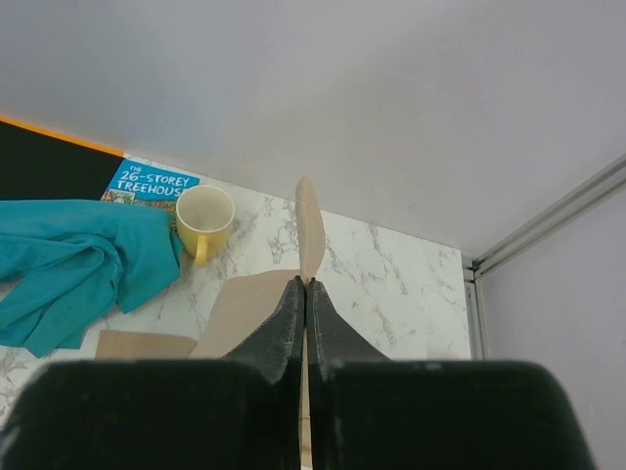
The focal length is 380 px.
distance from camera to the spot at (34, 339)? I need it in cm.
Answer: It's about 46.2 centimeters away.
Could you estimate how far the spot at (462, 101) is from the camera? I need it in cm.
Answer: The depth is 50.1 centimeters.
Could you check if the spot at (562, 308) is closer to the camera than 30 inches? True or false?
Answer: True.
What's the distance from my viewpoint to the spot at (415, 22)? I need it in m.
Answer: That's 0.427 meters.
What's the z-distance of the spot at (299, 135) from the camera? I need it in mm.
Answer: I'd estimate 583 millimeters.
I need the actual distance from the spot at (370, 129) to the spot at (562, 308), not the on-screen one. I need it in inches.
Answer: Looks like 16.1 inches.
